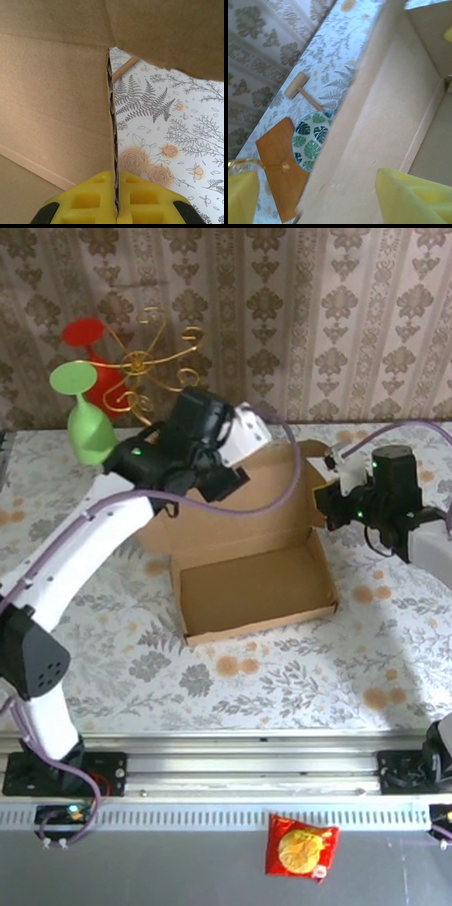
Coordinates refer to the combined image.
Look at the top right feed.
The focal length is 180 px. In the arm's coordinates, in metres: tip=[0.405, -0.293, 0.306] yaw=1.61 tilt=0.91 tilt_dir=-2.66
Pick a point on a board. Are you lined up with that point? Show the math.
Board: pixel (280, 177)
Where the gripper would land, going straight down: (393, 176)
Gap right in the picture ≈ -0.245 m
Gap up in the picture ≈ 0.002 m
Picture right, in the arm's axes = (cos(yaw), sin(yaw)) = (cos(1.61), sin(1.61)) = (-0.039, 0.999)
Picture up, in the arm's axes = (-sin(yaw), cos(yaw)) = (-0.999, -0.039)
Move = gap right × picture right + gap up × picture up = -0.245 × (-0.039, 0.999) + 0.002 × (-0.999, -0.039) = (0.008, -0.245) m
New position = tip + move = (0.405, -0.293) + (0.008, -0.245) = (0.413, -0.538) m
Distance to move = √(0.008² + (-0.245)²) = 0.245 m
Lined up (within 0.02 m)? 0.245 ≥ 0.02, so no
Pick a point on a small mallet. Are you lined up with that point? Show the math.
Small mallet: pixel (300, 87)
Where the gripper would land, going straight down: (393, 176)
Gap right in the picture ≈ -0.184 m
Gap up in the picture ≈ 0.212 m
Picture right, in the arm's axes = (cos(yaw), sin(yaw)) = (cos(1.61), sin(1.61)) = (-0.039, 0.999)
Picture up, in the arm's axes = (-sin(yaw), cos(yaw)) = (-0.999, -0.039)
Move = gap right × picture right + gap up × picture up = -0.184 × (-0.039, 0.999) + 0.212 × (-0.999, -0.039) = (-0.205, -0.192) m
New position = tip + move = (0.405, -0.293) + (-0.205, -0.192) = (0.200, -0.485) m
Distance to move = √((-0.205)² + (-0.192)²) = 0.281 m
Lined up (within 0.02 m)? 0.281 ≥ 0.02, so no
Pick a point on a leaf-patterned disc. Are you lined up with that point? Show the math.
Leaf-patterned disc: pixel (312, 140)
Where the gripper would land, going straight down: (393, 176)
Gap right in the picture ≈ -0.155 m
Gap up in the picture ≈ 0.079 m
Picture right, in the arm's axes = (cos(yaw), sin(yaw)) = (cos(1.61), sin(1.61)) = (-0.039, 0.999)
Picture up, in the arm's axes = (-sin(yaw), cos(yaw)) = (-0.999, -0.039)
Move = gap right × picture right + gap up × picture up = -0.155 × (-0.039, 0.999) + 0.079 × (-0.999, -0.039) = (-0.073, -0.158) m
New position = tip + move = (0.405, -0.293) + (-0.073, -0.158) = (0.332, -0.451) m
Distance to move = √((-0.073)² + (-0.158)²) = 0.174 m
Lined up (within 0.02 m)? 0.174 ≥ 0.02, so no
